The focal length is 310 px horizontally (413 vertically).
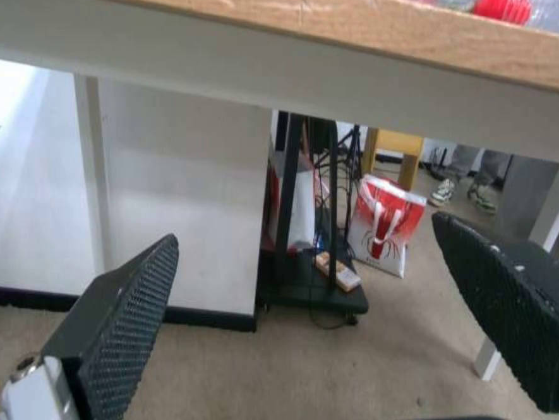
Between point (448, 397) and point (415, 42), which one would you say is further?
point (448, 397)

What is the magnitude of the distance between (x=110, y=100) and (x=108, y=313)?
0.847 metres

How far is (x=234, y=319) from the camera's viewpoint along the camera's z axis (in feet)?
3.334

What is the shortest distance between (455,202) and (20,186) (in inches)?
104.34

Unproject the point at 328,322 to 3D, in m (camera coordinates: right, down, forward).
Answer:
(0.182, 0.312, 1.137)

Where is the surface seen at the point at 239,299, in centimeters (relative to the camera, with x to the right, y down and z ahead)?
(-12.8, 22.0, 100.5)

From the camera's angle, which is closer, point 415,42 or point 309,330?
point 415,42

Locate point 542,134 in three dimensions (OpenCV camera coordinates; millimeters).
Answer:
(220, -48, 255)

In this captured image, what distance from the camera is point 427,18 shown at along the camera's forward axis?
16.2 centimetres

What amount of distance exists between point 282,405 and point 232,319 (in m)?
0.271

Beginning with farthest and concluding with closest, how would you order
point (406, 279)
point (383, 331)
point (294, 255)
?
point (406, 279) > point (294, 255) > point (383, 331)

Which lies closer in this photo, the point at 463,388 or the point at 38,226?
the point at 38,226

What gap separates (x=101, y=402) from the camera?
7.2 cm

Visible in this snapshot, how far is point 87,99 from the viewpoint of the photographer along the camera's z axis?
67.9cm

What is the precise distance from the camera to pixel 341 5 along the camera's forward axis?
0.520ft

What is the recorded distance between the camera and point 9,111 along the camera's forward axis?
78.4 centimetres

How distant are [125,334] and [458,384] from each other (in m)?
1.193

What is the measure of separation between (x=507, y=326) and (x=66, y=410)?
10.5cm

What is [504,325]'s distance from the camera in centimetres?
8.0

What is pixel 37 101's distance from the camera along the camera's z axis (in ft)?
2.561

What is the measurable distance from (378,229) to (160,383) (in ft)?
3.302

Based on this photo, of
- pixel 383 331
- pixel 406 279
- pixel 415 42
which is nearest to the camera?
pixel 415 42

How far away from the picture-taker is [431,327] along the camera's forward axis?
3.974 feet
